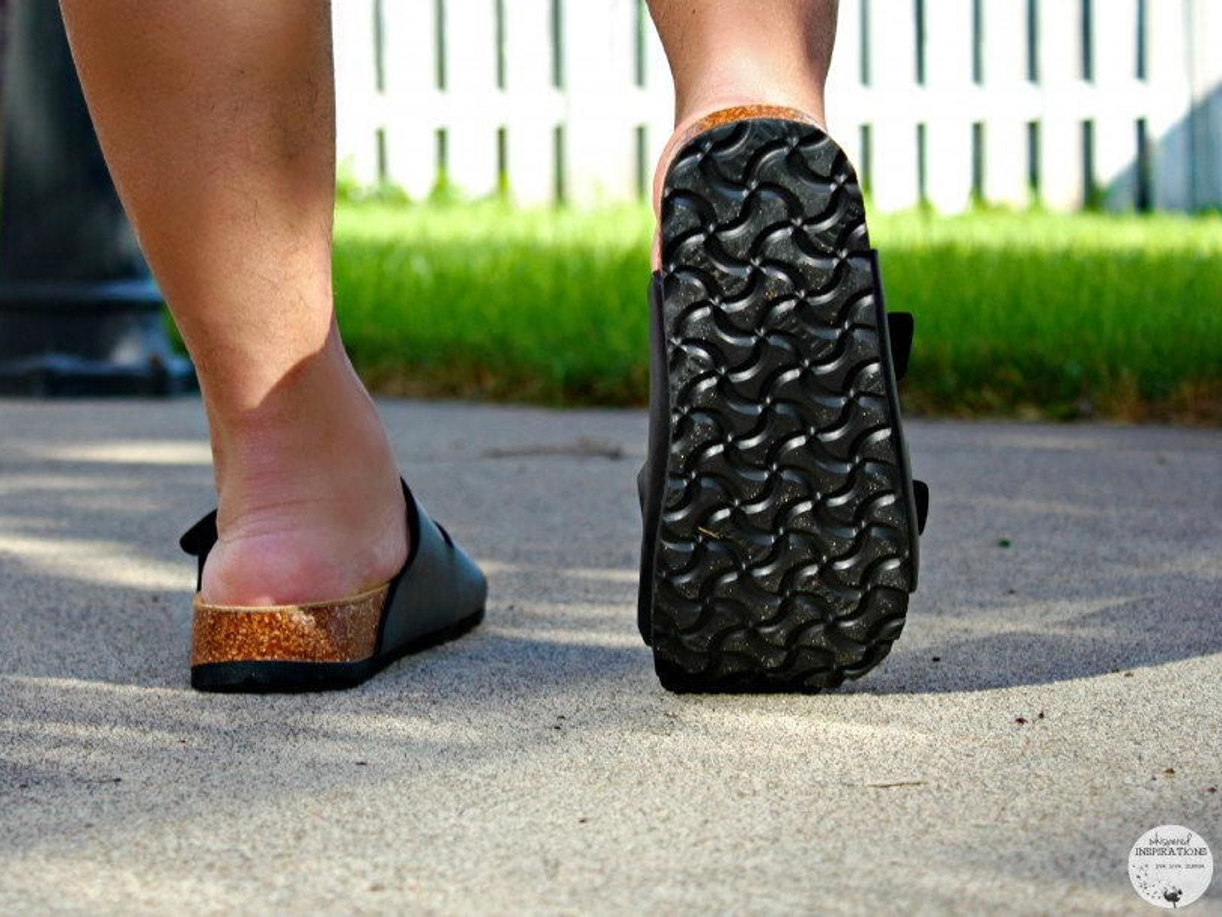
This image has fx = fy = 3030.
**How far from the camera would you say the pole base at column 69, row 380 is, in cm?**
About 243.2 centimetres.

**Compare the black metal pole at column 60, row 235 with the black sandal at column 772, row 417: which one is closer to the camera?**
The closer one is the black sandal.

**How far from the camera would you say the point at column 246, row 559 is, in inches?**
Depth: 54.5 inches.

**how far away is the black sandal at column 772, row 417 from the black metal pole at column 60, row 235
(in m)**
1.258 metres or so.

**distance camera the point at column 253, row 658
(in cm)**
It's 137.0 centimetres away.

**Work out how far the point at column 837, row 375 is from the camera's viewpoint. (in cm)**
Looks like 125.9 centimetres.

